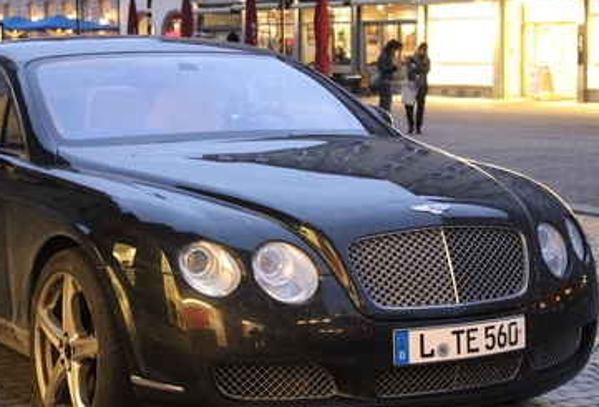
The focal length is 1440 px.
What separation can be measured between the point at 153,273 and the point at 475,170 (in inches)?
60.3

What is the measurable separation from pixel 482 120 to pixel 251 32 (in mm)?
7479

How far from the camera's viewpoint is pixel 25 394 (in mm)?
6128

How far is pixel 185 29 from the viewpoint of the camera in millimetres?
31102

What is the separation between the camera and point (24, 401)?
6.01m

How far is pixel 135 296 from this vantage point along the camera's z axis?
487cm

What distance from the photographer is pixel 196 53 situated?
6.67 metres

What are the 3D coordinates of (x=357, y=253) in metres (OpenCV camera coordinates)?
(0.19, 0.17, 4.78)

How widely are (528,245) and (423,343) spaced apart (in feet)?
2.05

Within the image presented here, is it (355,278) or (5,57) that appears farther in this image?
(5,57)

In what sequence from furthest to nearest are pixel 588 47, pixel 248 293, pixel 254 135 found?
pixel 588 47, pixel 254 135, pixel 248 293

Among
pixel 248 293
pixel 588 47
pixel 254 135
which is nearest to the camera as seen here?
pixel 248 293

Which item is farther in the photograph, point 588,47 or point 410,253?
point 588,47

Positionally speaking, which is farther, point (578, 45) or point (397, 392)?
point (578, 45)

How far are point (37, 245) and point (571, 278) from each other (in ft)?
6.61

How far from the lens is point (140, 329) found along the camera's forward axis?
15.9 feet

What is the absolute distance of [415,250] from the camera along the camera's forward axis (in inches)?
192

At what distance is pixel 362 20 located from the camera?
46391mm

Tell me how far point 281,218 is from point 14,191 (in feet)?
4.76

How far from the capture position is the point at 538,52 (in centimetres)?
4144

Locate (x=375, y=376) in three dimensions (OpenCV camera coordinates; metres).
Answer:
(0.25, 0.57, 4.77)

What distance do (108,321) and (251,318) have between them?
59cm

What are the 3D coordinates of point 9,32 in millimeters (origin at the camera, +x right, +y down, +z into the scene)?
(-12163, -7160, 59968)
